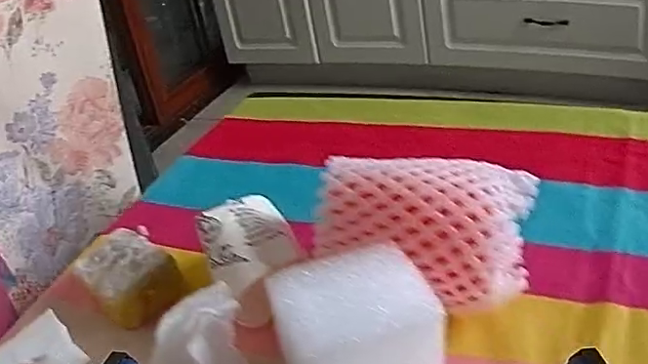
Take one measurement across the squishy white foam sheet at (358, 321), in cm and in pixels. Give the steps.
Actual span ≈ 6.3 cm
Edge pixels: (280, 345), (436, 298)
Span in pixels = sqrt((436 - 280)^2 + (345 - 298)^2) = 163 px
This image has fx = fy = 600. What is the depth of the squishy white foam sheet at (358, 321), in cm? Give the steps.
Distance from the camera = focal length * actual span / span in pixels = 600 * 6.3 / 163 = 23.2 cm
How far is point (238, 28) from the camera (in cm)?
204.0
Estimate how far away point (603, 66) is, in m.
1.596
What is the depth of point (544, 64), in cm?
167.3
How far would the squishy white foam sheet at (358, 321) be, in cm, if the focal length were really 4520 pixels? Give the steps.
Distance from the camera = focal length * actual span / span in pixels = 4520 * 6.3 / 163 = 174.7 cm
